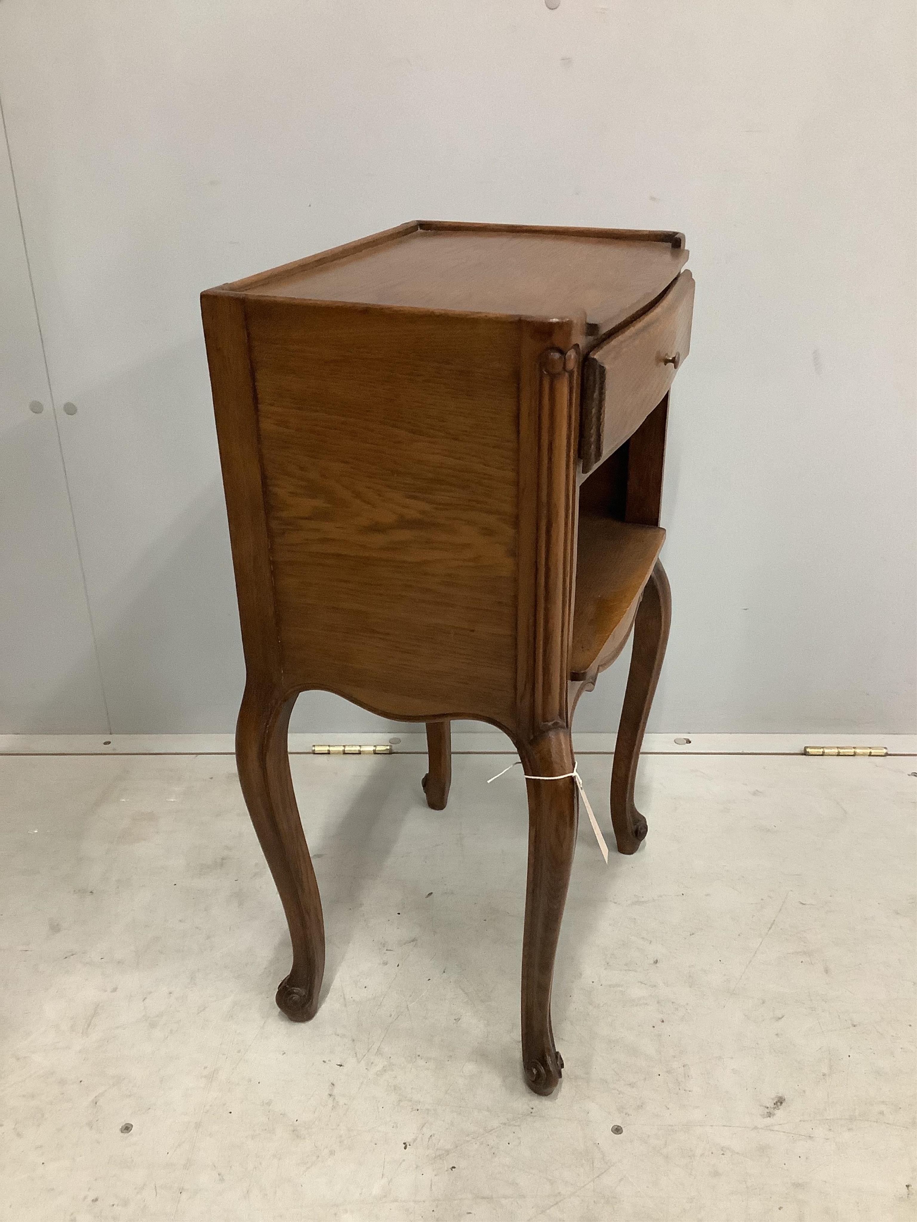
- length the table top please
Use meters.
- Maybe 0.40 m.
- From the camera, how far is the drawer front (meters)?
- The depth is 1.20 m.
